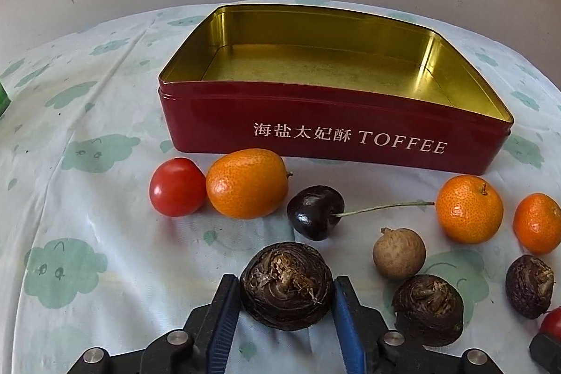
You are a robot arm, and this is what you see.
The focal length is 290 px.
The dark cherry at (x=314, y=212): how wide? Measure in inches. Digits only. 0.9
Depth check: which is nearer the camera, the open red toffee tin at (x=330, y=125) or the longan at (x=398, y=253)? longan
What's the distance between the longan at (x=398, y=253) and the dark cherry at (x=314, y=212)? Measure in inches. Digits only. 1.7
